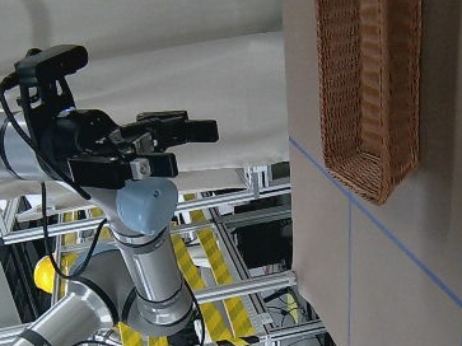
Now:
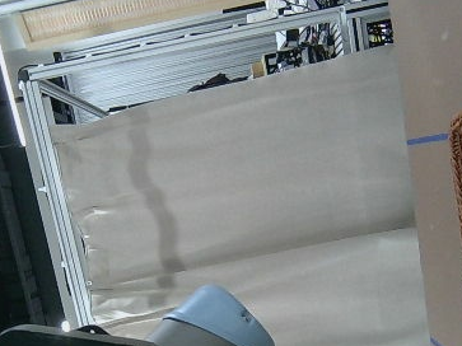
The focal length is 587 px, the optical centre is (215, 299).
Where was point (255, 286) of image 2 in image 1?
[132, 85]
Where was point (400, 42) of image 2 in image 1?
out of view
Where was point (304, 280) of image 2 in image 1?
[179, 80]
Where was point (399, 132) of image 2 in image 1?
out of view
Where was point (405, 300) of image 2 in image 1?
[269, 103]
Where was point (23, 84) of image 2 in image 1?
out of view
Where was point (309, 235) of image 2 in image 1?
[184, 34]
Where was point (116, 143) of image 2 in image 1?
out of view
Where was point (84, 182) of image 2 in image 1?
out of view
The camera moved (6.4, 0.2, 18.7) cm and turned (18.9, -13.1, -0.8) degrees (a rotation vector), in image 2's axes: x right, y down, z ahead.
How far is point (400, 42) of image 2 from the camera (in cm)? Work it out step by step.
In image 1: out of view, so can't triangulate
Depth ≈ 107.8 cm
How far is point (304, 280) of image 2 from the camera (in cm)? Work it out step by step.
In image 1: (179, 80)
Lens distortion: small
Without the rotation = (179, 80) rotated by (-18.9, 13.1, 0.8) degrees = (315, 283)
Parallax in x = 315 - 304 = 11 px
Pixels from centre = 315 - 215 = 100 px
Depth = (focal length · move right - pixels from centre · move ahead) / parallax = (587 · 6.4 - 100 · 18.7) / 11 = (3756.8 - 1870) / 11 = 1886.8 / 11 = 171.5 cm
